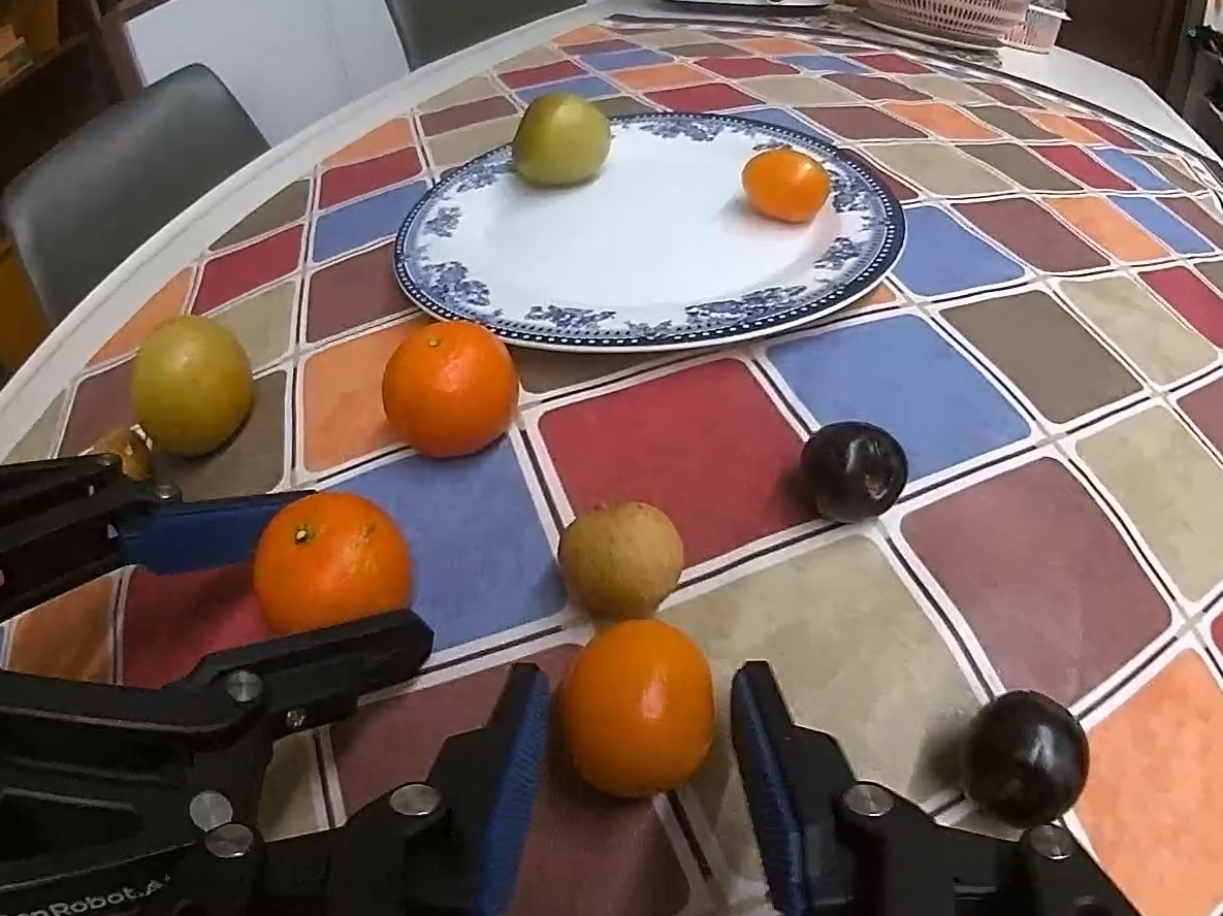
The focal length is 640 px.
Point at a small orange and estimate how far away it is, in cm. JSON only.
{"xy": [638, 699], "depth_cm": 10.7}
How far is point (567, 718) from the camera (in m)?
0.114
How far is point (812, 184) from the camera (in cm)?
22.8
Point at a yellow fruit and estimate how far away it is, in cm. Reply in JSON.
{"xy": [191, 373], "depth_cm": 17.0}
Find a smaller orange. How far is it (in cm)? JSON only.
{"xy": [786, 187], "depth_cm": 23.0}
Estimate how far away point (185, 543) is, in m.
0.127
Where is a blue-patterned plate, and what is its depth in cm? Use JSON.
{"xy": [655, 257], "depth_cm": 23.3}
